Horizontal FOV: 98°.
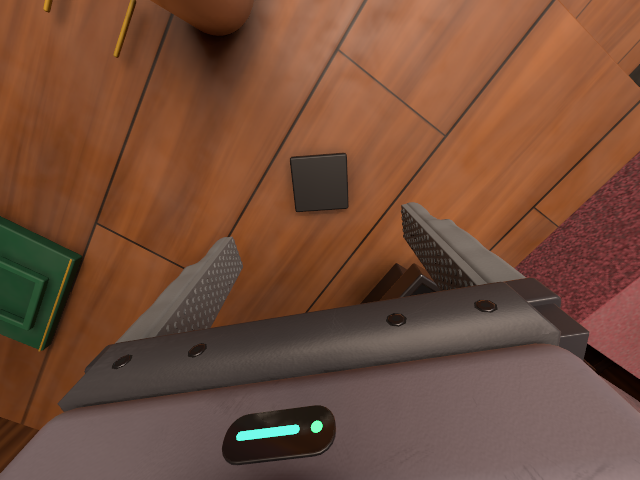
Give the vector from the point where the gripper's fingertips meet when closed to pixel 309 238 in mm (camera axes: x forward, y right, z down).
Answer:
(107, -10, 0)

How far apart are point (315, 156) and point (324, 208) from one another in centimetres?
4.9

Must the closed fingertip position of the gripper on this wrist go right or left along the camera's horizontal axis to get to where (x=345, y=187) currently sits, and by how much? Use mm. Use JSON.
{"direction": "right", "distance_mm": 25}

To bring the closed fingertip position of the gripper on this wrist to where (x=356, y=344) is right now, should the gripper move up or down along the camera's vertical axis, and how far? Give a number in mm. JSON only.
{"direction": "down", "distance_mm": 25}

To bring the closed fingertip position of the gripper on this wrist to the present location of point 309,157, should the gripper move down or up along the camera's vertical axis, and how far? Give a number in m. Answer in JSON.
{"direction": "up", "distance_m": 0.072}

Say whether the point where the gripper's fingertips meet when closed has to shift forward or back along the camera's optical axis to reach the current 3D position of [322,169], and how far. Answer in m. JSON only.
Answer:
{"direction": "forward", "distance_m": 0.069}

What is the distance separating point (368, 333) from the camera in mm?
64

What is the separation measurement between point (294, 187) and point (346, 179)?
49mm

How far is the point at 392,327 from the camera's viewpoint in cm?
6.5

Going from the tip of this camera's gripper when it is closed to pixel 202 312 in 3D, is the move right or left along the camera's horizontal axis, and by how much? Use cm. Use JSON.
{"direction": "left", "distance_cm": 5.4}

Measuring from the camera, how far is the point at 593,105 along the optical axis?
24.3 cm

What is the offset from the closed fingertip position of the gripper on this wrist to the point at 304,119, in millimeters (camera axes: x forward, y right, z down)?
(61, -13, -105)

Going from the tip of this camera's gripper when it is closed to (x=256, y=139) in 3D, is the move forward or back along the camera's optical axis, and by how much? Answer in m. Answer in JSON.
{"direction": "forward", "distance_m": 0.068}

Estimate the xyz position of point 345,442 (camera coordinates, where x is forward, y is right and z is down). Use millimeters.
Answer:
(43, 4, 31)

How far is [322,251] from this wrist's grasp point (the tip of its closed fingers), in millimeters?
114

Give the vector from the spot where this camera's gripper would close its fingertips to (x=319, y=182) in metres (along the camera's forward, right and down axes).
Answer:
(0.073, 0.001, -0.052)

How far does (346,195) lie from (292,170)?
5.5cm

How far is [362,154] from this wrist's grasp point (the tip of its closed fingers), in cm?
11.4

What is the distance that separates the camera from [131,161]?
10.28 inches

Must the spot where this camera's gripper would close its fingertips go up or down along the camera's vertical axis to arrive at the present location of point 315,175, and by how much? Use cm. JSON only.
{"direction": "up", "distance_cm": 5.7}
